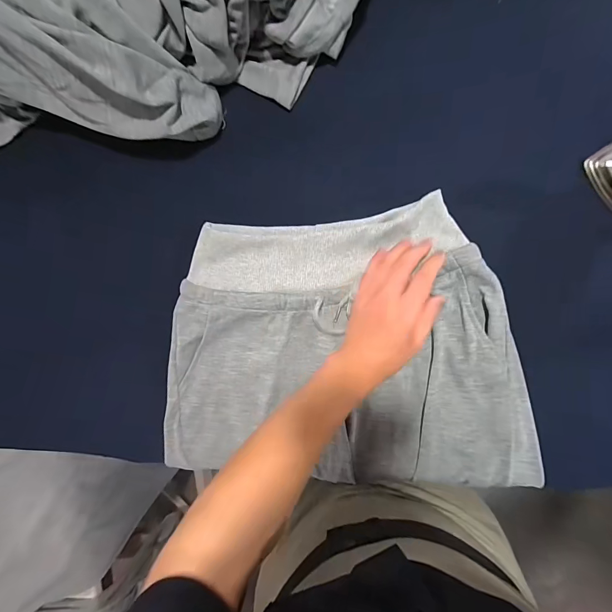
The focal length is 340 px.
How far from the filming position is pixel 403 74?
46.2cm

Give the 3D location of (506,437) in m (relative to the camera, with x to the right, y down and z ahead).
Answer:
(0.234, 0.154, 0.394)

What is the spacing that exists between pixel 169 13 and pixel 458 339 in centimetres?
45.6

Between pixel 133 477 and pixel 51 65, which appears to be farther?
pixel 133 477

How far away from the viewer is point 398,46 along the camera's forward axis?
452 mm

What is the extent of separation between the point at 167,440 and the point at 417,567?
13.12 inches

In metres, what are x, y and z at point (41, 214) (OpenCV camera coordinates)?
(-0.454, -0.157, 0.577)

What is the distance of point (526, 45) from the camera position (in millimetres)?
407

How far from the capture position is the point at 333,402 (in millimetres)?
336

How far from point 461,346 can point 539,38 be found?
1.234 ft

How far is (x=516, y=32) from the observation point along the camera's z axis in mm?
409

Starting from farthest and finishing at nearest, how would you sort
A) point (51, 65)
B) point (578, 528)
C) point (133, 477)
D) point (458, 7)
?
point (578, 528), point (133, 477), point (458, 7), point (51, 65)

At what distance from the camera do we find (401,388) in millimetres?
411

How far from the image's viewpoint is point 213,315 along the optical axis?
414mm

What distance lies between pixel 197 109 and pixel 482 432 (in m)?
0.499

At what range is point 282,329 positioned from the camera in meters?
0.424

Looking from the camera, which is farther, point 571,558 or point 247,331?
point 571,558

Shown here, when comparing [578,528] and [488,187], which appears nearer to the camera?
[488,187]

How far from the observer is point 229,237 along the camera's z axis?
41.2 centimetres

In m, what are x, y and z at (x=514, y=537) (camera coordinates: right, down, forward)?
(0.808, 0.895, 1.301)

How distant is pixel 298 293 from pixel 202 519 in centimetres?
24.9

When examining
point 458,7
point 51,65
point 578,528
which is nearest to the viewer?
point 51,65

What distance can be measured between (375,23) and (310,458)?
21.17 inches
